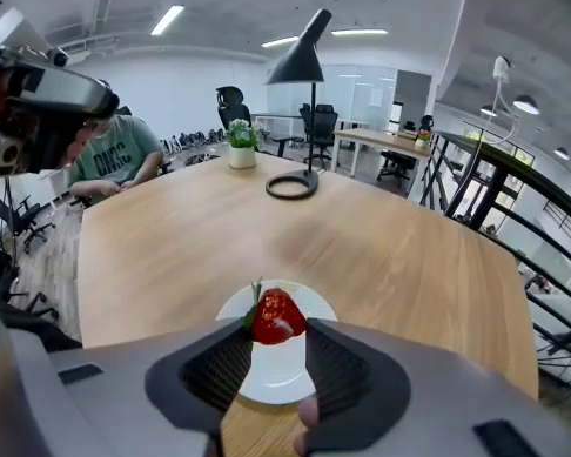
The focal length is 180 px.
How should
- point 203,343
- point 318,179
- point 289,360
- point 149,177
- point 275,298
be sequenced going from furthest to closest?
point 149,177
point 318,179
point 289,360
point 275,298
point 203,343

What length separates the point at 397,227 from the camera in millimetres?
386

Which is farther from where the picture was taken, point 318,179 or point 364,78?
point 364,78

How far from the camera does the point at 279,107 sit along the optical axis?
515.3 centimetres

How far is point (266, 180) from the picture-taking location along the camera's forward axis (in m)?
0.569

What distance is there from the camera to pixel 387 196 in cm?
51.4

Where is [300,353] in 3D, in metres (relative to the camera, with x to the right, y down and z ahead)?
(0.018, 0.145, 0.178)

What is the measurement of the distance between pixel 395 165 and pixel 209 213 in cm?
344.5

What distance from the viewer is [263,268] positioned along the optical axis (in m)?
0.281

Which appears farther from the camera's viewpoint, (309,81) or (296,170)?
(296,170)

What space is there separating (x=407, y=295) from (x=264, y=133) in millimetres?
5802

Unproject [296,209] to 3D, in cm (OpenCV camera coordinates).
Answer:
(2.7, -4.6, 43.0)

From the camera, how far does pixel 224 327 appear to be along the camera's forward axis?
89 millimetres

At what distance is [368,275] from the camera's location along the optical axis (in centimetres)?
27.3

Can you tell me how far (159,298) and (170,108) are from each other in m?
5.450

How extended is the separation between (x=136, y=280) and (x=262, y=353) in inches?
9.61

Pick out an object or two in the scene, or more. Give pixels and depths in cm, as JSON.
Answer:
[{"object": "red strawberry", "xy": [276, 317], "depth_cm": 10.0}, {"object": "small white plate", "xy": [280, 376], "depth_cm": 15.7}]

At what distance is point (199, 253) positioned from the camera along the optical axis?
0.302 metres
